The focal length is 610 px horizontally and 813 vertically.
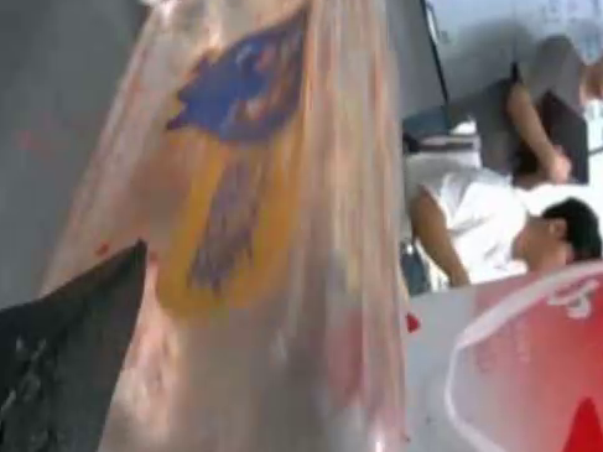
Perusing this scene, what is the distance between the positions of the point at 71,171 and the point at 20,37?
4.1 cm

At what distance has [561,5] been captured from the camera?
9.026 ft

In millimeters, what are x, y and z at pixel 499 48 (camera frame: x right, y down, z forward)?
(969, -648, 2941)

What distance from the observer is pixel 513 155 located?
267.1 cm

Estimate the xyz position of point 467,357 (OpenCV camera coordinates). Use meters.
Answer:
(0.107, 0.063, 0.378)

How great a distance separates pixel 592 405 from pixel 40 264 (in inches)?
11.07

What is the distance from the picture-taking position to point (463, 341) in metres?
0.351

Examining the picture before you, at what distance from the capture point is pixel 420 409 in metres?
0.398

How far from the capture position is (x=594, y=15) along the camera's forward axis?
2.736 m

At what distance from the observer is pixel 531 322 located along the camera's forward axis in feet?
1.216

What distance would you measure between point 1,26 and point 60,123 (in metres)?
0.033

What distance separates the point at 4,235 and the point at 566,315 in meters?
0.309

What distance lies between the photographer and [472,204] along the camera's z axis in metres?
2.154

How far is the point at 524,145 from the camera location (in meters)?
2.658

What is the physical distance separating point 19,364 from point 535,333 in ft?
1.104

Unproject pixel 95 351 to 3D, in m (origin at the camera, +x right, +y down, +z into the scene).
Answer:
(-0.035, 0.016, 0.104)

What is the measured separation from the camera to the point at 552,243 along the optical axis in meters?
2.151

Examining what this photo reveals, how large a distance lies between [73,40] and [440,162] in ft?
6.799
